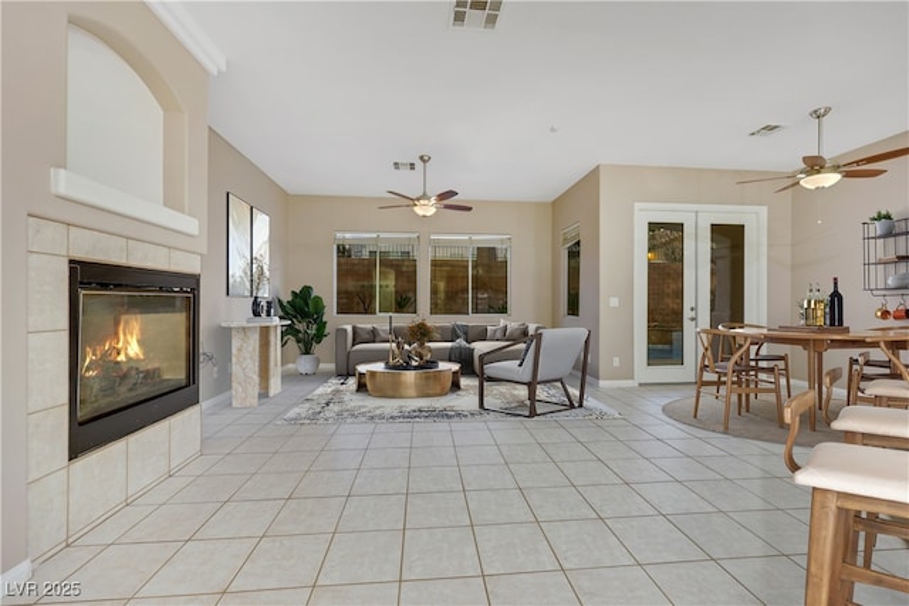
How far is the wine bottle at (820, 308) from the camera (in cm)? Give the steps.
Opposite edges: (818, 283), (818, 326)
Actual size ≈ 36.7 cm
Apparent size = 326 - 283 = 43 px
Focal length ≈ 430 px
Distance from the camera = focal length · actual size / apparent size = 430 · 36.7 / 43 = 367.0 cm
